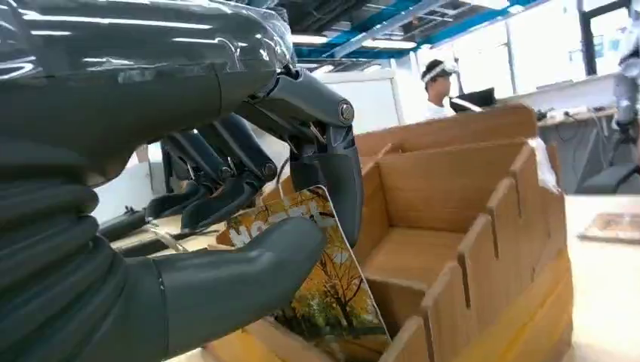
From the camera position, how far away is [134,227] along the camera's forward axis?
939mm

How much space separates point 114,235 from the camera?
885mm
